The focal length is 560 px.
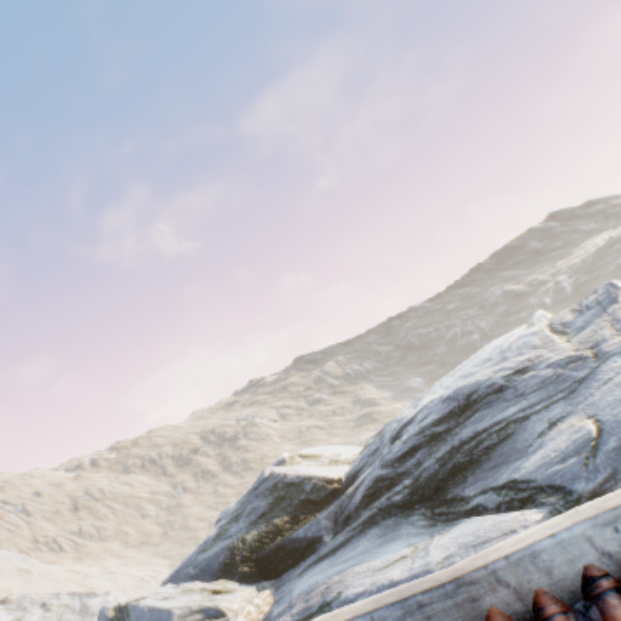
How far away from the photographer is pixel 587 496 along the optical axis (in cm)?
1196

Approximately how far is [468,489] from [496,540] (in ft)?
12.6

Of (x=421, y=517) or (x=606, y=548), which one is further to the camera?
(x=421, y=517)

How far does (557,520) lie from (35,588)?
84.7 metres

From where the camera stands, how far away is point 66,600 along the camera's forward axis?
27700mm

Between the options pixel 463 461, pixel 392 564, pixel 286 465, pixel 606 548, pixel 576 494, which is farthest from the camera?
pixel 286 465

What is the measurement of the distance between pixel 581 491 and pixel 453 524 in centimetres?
382

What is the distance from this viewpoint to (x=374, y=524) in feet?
57.9

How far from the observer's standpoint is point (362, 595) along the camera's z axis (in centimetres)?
1294

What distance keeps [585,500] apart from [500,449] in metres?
4.10

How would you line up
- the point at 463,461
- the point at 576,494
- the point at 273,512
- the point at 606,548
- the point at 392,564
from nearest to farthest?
the point at 606,548 < the point at 576,494 < the point at 392,564 < the point at 463,461 < the point at 273,512

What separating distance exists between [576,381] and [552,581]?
15493 millimetres

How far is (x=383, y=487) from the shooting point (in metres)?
18.6

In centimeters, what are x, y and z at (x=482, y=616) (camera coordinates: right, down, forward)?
(64, 117, 201)

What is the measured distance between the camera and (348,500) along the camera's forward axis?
792 inches

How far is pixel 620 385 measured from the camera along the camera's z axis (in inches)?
565

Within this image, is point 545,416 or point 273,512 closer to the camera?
point 545,416

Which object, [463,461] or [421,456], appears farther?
[421,456]

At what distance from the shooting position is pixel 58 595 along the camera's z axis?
28.4 meters

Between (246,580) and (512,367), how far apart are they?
1244 cm

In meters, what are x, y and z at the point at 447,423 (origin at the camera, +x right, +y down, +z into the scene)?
(4.47, 3.93, 18.52)

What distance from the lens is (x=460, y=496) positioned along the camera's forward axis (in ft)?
51.3

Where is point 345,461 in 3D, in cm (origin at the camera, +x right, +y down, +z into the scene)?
(167, 786, 2743)
